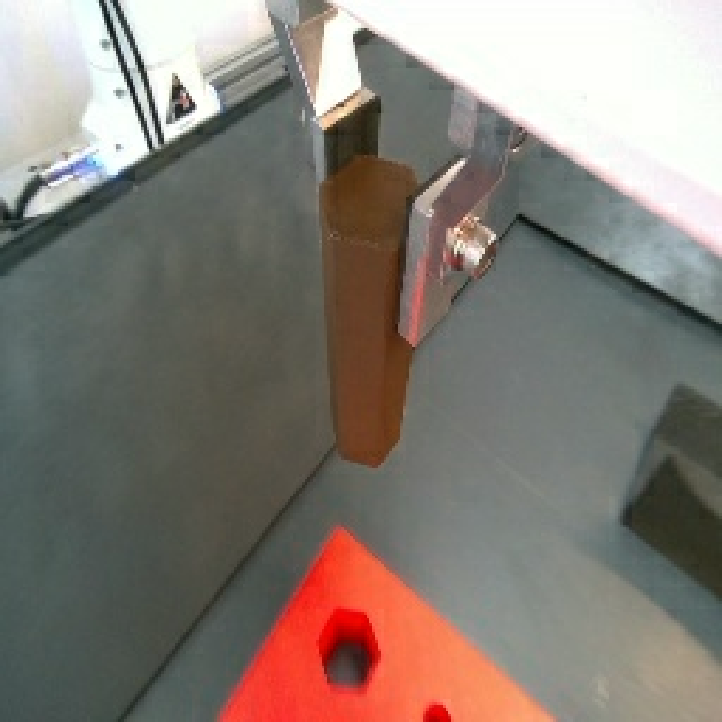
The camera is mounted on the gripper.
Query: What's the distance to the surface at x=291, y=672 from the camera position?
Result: 9.9in
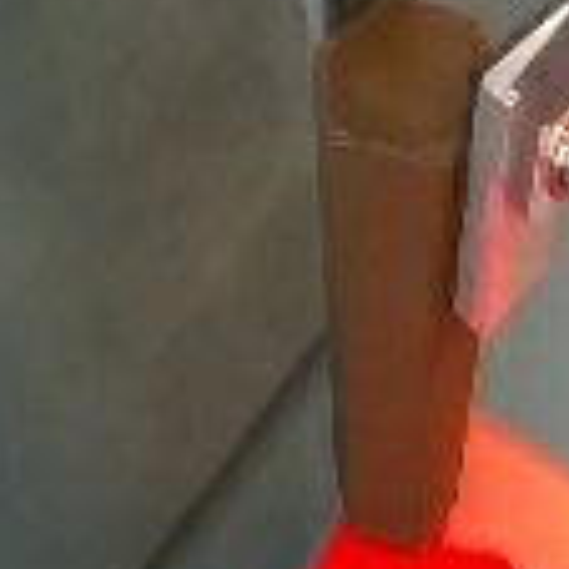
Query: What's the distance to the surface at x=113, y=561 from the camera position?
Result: 9.9in
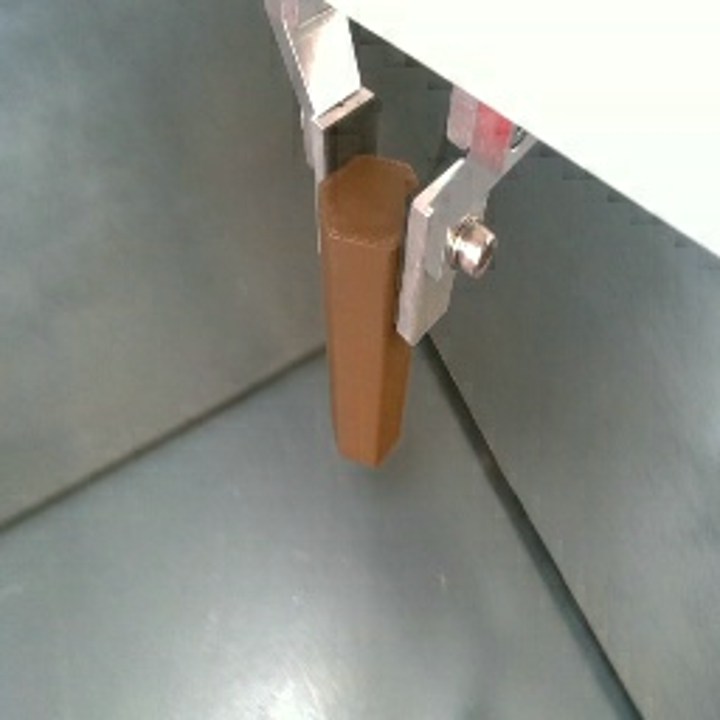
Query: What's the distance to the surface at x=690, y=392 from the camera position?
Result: 8.0in
